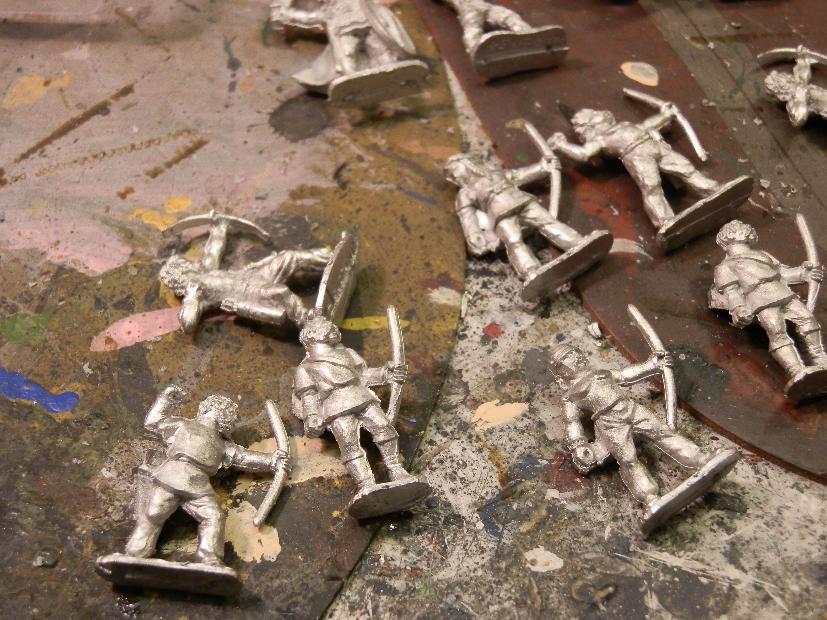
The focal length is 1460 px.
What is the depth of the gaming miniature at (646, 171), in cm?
22.7
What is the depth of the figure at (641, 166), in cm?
22.7
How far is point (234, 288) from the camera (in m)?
0.205
